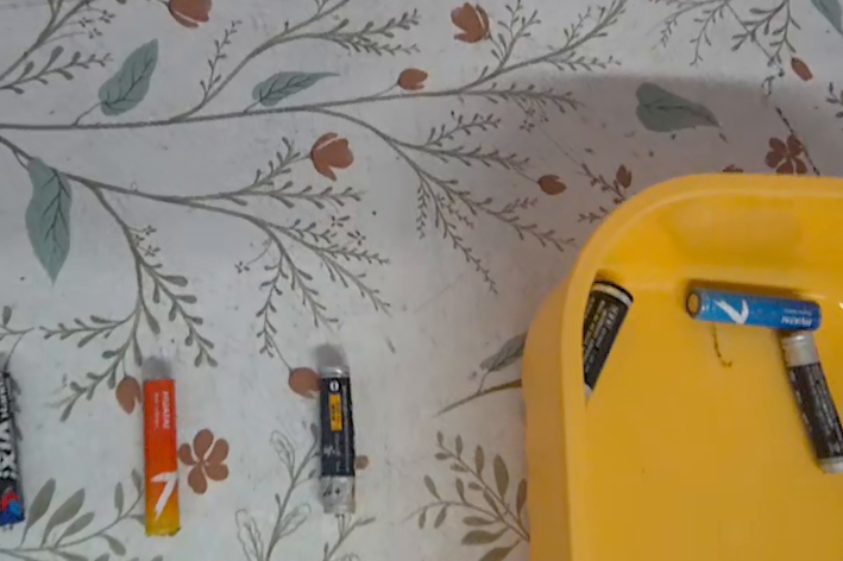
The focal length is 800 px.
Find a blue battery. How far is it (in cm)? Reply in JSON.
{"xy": [719, 304], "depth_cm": 26.4}
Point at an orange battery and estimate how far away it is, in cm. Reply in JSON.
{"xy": [164, 517], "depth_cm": 23.7}
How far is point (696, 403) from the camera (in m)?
0.263
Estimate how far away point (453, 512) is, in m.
0.252
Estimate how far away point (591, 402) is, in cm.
25.9
